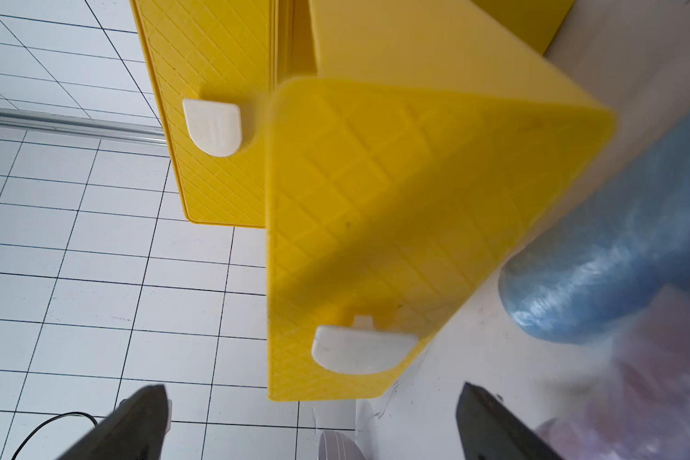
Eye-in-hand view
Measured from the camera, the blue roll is 7.9 cm away.
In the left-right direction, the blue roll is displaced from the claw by 9.2 cm to the right.
